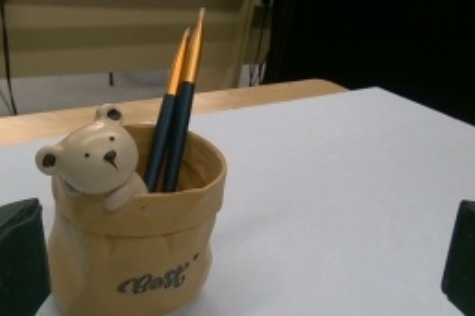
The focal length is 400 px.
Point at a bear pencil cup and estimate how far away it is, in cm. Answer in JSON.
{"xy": [128, 239], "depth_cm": 16.2}
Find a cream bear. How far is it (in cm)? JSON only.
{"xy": [93, 158], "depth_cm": 13.5}
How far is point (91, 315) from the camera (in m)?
0.18
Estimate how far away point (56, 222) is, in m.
0.18
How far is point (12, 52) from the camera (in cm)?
137.1
